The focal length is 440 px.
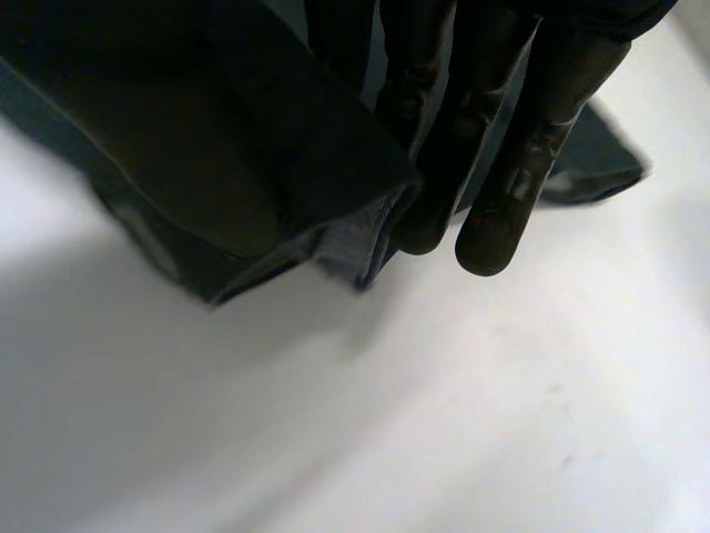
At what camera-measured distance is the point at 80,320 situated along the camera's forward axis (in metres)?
0.14

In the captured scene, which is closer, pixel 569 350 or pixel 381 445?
pixel 381 445

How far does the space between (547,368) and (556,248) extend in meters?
0.08

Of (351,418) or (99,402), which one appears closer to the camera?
(99,402)

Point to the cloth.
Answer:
(323, 163)

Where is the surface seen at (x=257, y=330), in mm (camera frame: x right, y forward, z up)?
(-35, 163, -25)

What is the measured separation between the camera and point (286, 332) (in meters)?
0.17

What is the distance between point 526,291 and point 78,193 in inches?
8.54

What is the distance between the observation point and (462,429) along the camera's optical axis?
0.19m

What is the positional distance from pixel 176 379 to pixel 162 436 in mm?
18

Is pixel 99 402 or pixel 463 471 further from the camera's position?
pixel 463 471

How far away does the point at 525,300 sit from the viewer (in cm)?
23.9

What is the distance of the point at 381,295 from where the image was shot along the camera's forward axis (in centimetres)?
19.5

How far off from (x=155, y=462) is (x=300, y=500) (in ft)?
0.16

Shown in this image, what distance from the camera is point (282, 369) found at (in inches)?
6.38

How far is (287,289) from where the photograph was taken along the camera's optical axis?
6.88 inches

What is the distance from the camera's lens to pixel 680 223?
365 millimetres

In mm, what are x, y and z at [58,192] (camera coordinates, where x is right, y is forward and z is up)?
(-100, 148, 24)
